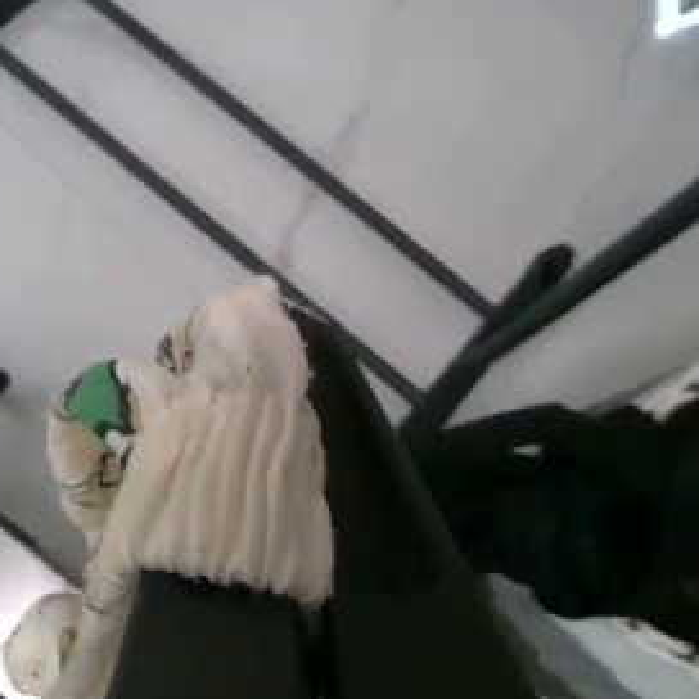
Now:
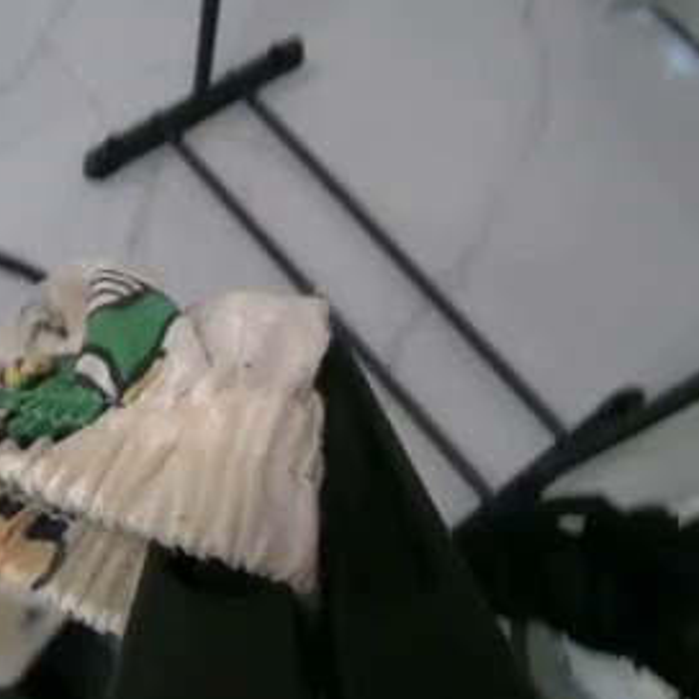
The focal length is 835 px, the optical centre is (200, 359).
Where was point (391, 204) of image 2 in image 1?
[256, 77]
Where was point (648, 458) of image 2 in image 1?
[595, 328]
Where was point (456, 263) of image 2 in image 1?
[340, 135]
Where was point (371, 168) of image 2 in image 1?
[225, 38]
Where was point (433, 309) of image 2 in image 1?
[322, 194]
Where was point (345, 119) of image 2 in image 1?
out of view
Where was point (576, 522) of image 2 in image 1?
[533, 451]
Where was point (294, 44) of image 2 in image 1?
out of view
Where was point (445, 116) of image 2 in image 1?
out of view
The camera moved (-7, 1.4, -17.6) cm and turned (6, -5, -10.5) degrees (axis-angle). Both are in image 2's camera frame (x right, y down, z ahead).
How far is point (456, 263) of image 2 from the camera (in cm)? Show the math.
Match in image 1: (340, 135)
Lens distortion: small
With the camera's turn undone = (340, 135) rotated by (-6, 5, 10.5) degrees = (443, 258)
Disparity in x = 443 - 456 = -13 px
Pixels from centre = 443 - 200 = 243 px
Depth = (focal length * move right - pixels from centre * move ahead) / disparity = (835 * (-7) - 243 * (-17.6)) / (-13) = (-5845 - (-4276.8)) / (-13) = -1568.2 / (-13) = 120.6 cm
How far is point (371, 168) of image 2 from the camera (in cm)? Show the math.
Match in image 1: (225, 38)
Lens distortion: small
With the camera's turn undone = (225, 38) rotated by (-6, 5, 10.5) degrees = (345, 148)
Disparity in x = 345 - 371 = -26 px
Pixels from centre = 345 - 200 = 145 px
Depth = (focal length * move right - pixels from centre * move ahead) / disparity = (835 * (-7) - 145 * (-17.6)) / (-26) = (-5845 - (-2552)) / (-26) = -3293 / (-26) = 126.7 cm
